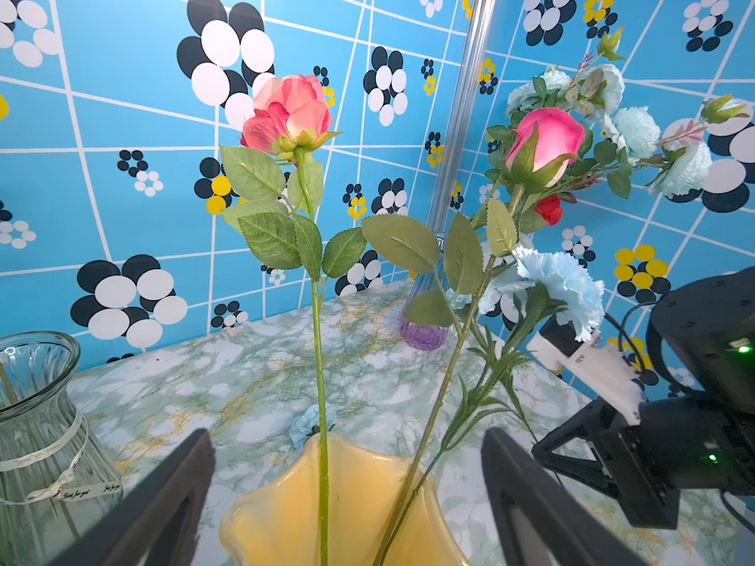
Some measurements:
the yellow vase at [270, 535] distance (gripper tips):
15.8 cm
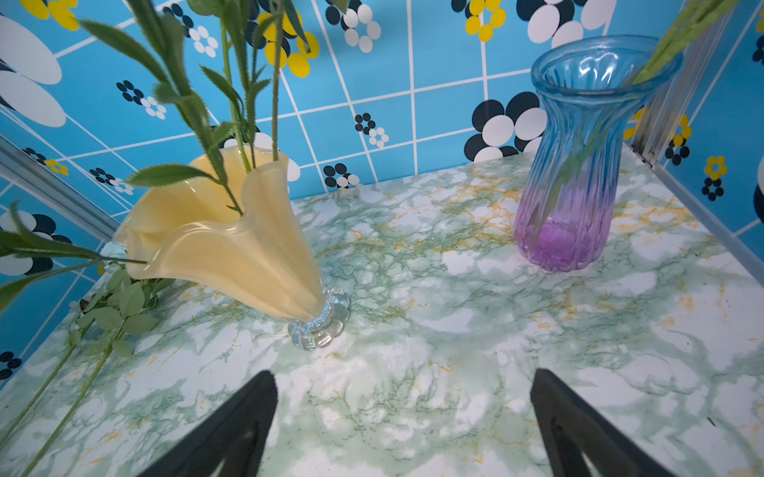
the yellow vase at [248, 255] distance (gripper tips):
18.3 cm
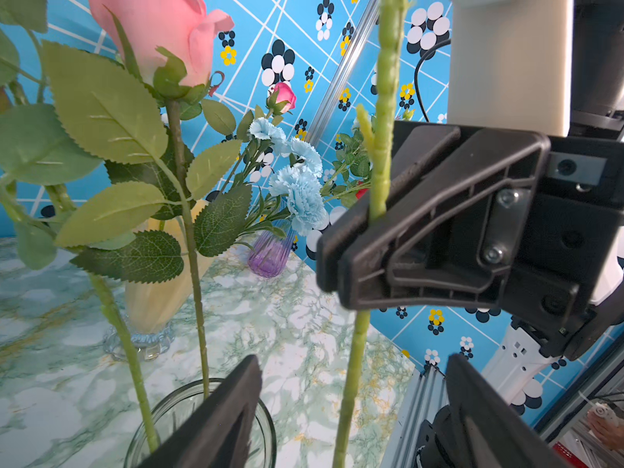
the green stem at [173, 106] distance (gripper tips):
15.9 cm
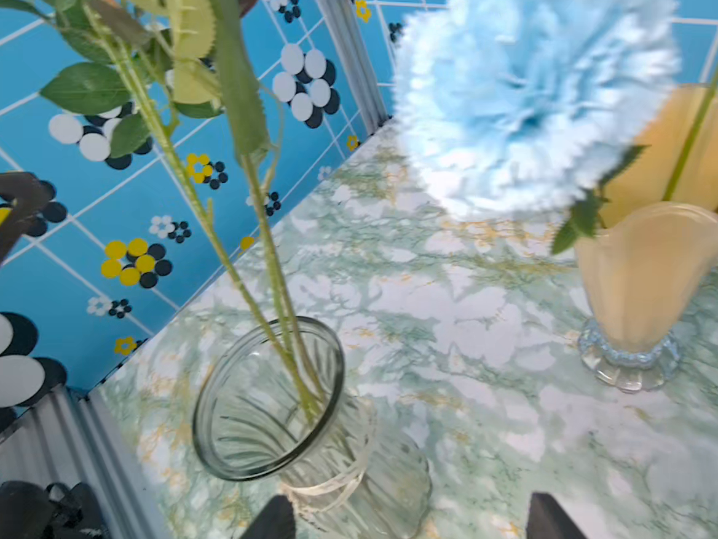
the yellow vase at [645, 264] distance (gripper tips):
23.2 cm
